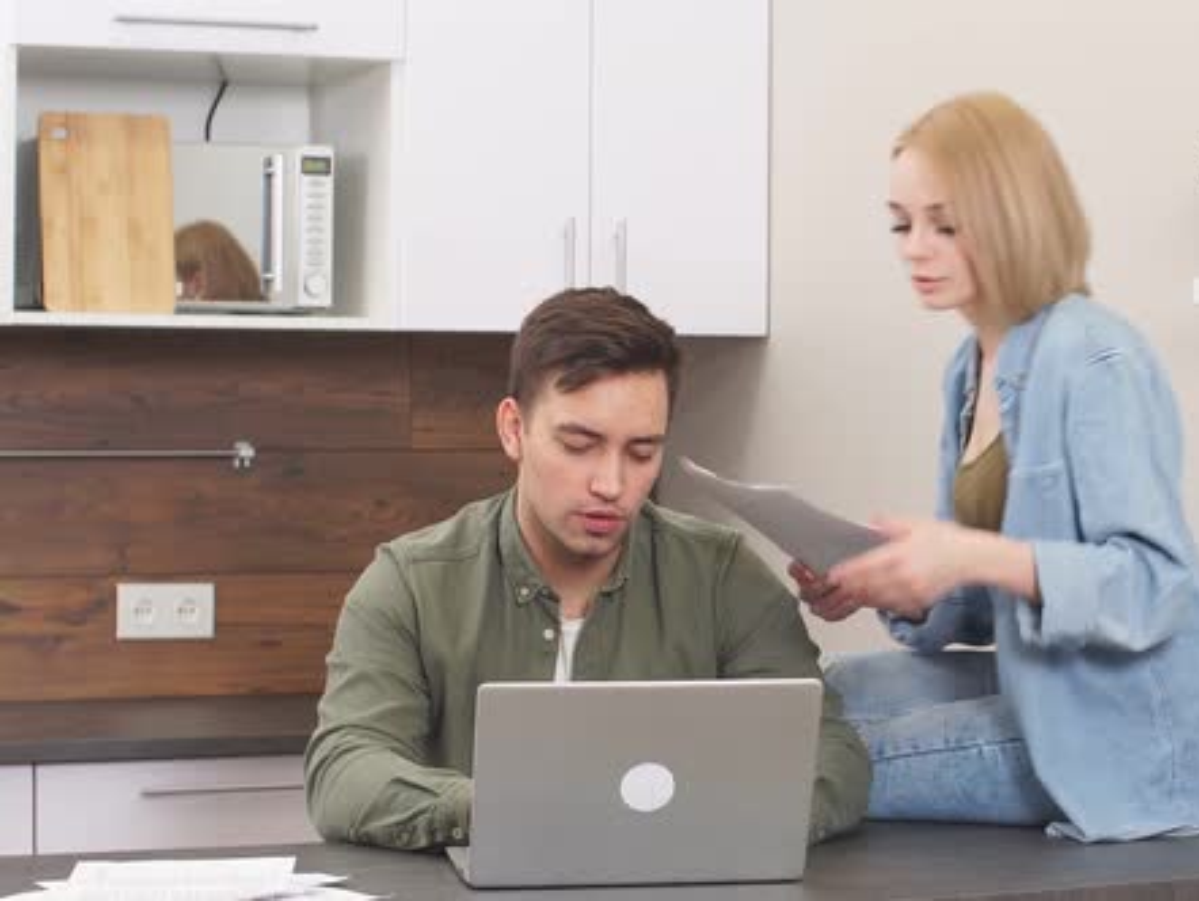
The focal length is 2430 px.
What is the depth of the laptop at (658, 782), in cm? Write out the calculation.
Edges: (472, 786), (816, 779)
True size: about 28.5 cm
Size in the image = sqrt((816 - 472)^2 + (786 - 779)^2) = 344 px
Distance from the camera = focal length * true size / size in the image = 2430 * 28.5 / 344 = 201.3 cm
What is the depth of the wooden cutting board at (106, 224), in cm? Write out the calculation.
Edges: (106, 112), (106, 313)
True size: about 28.9 cm
Size in the image = 313 - 112 = 201 px
Distance from the camera = focal length * true size / size in the image = 2430 * 28.9 / 201 = 349.4 cm
